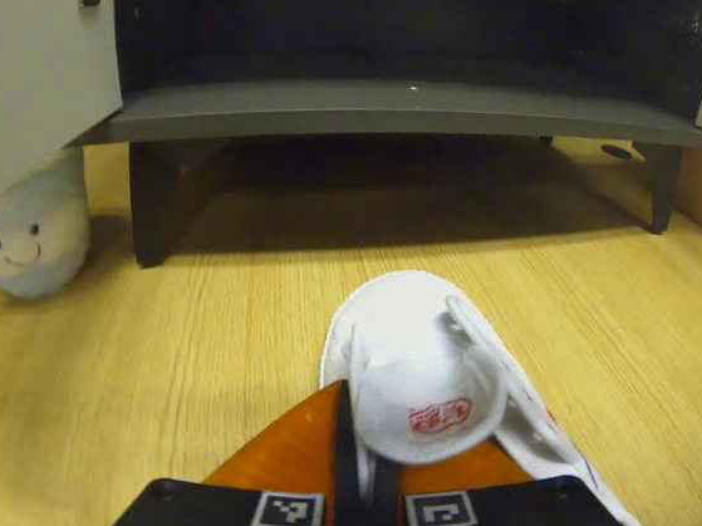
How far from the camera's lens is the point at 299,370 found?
0.215 meters

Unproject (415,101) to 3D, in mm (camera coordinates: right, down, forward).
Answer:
(38, -109, 219)

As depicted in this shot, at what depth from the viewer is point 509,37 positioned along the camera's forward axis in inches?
15.37

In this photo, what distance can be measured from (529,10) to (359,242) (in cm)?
39.5

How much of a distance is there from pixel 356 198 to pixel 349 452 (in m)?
0.284

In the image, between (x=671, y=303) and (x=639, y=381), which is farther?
(x=671, y=303)

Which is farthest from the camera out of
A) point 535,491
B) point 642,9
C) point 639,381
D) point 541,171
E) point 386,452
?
point 541,171

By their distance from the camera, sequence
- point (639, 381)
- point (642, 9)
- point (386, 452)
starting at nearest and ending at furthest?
point (386, 452)
point (639, 381)
point (642, 9)

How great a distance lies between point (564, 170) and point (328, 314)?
36.3cm

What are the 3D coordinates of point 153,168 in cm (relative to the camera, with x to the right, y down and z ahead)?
(-13.2, -6.7, 23.8)

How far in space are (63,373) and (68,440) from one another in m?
0.052

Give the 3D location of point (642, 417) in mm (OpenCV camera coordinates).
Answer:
(172, 116, 179)

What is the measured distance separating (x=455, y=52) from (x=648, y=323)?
0.385 m

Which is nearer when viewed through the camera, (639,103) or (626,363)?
(626,363)

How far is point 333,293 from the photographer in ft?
0.868

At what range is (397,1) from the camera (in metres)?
0.353

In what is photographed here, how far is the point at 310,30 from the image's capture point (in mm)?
373

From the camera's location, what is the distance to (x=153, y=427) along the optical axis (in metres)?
0.177

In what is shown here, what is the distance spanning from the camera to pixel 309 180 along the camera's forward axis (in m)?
0.380

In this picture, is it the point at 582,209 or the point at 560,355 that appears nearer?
the point at 560,355

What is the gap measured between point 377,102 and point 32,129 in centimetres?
18.4

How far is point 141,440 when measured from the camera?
0.170 metres

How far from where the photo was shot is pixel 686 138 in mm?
227
